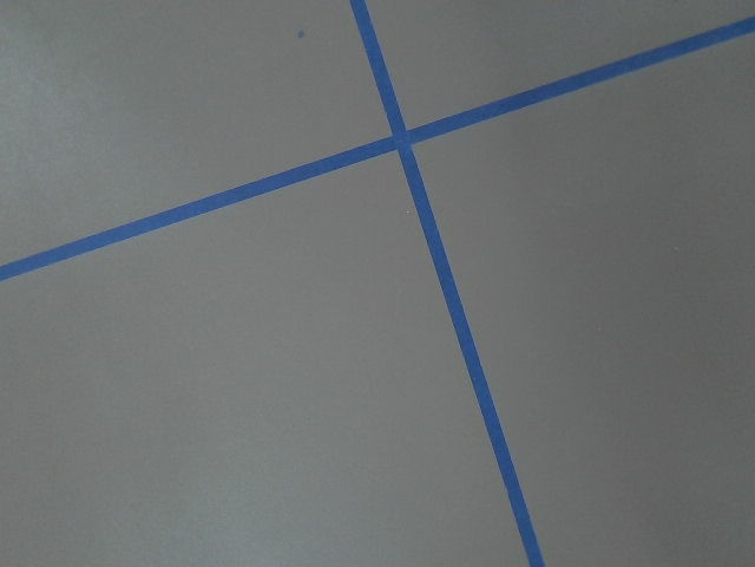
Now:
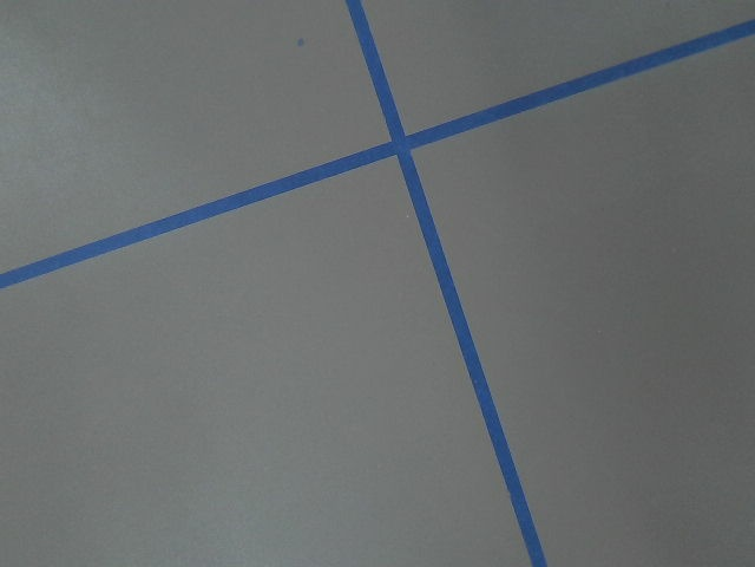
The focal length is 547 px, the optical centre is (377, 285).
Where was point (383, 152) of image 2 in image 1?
[384, 147]
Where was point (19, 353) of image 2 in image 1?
[18, 346]
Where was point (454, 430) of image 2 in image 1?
[453, 427]
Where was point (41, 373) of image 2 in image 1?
[40, 366]
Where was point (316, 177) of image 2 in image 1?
[316, 172]
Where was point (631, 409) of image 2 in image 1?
[631, 408]
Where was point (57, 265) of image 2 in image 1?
[55, 258]
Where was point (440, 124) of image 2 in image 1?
[442, 119]
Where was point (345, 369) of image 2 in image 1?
[343, 365]
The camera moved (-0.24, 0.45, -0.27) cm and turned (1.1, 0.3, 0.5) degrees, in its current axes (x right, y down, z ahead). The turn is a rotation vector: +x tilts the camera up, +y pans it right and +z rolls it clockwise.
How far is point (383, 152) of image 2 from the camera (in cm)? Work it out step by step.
Same point in image 1: (384, 147)
Lens distortion: small
Corrected for the turn = (384, 147) rotated by (-1.1, -0.3, -0.5) degrees = (380, 158)
Shift in y = 158 - 152 = 6 px, too small to triangulate
Estimated depth: about 37.7 cm
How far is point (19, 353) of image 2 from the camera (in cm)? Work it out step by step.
Same point in image 1: (18, 346)
Lens distortion: small
Corrected for the turn = (18, 346) rotated by (-1.1, -0.3, -0.5) degrees = (14, 360)
Shift in y = 360 - 353 = 7 px, too small to triangulate
Estimated depth: about 38.6 cm
